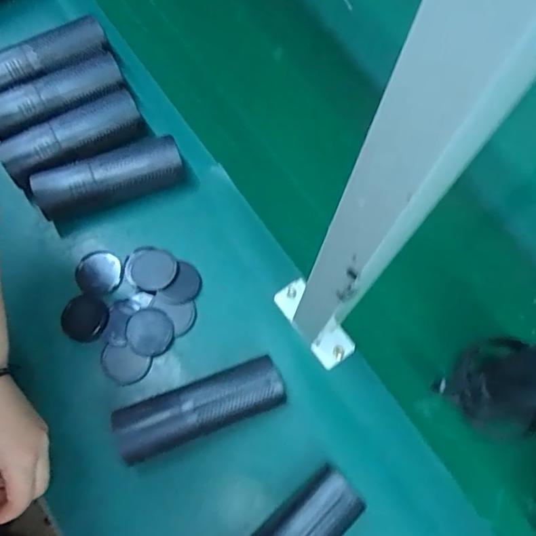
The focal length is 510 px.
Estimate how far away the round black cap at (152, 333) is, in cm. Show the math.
Endpoints: (150, 308), (150, 357)
True span ≈ 5.3 cm
Span in pixels = 357 - 308 = 49 px
Depth = focal length · true span / span in pixels = 510 · 5.3 / 49 = 55.2 cm
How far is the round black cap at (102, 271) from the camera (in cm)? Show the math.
Endpoints: (74, 273), (123, 273)
True span ≈ 5.5 cm
Span in pixels = 123 - 74 = 49 px
Depth = focal length · true span / span in pixels = 510 · 5.5 / 49 = 57.2 cm
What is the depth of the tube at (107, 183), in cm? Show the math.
Endpoints: (34, 202), (180, 156)
True span ≈ 17.8 cm
Span in pixels = √((180 - 34)² + (202 - 156)²) = 153 px
Depth = focal length · true span / span in pixels = 510 · 17.8 / 153 = 59.3 cm
